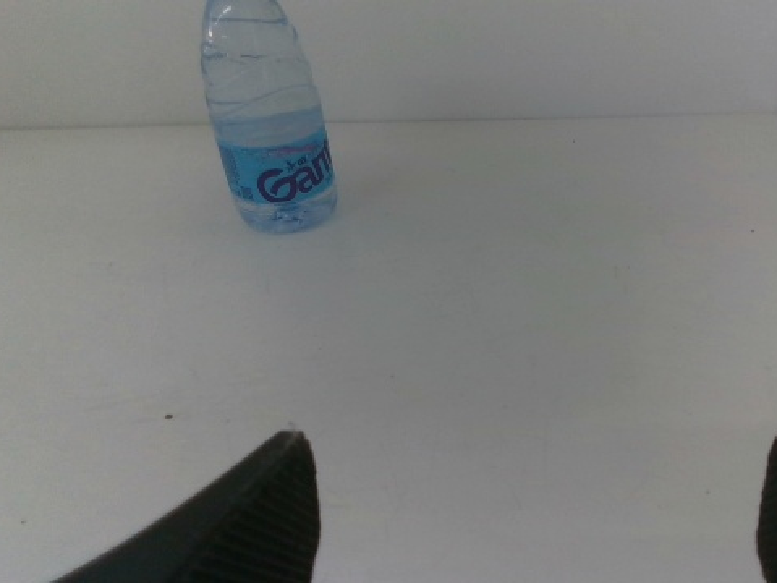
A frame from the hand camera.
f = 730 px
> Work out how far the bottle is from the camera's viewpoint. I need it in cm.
42.5 cm
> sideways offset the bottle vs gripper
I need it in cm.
left by 14.6 cm
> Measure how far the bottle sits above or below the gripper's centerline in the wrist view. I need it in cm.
up by 3.2 cm
